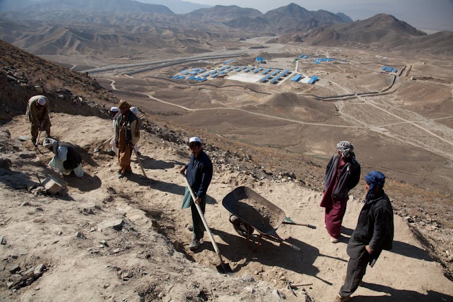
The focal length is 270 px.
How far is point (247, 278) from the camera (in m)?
3.135
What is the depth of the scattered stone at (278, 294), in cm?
287.1
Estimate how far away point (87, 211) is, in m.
3.783
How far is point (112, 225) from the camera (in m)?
3.453
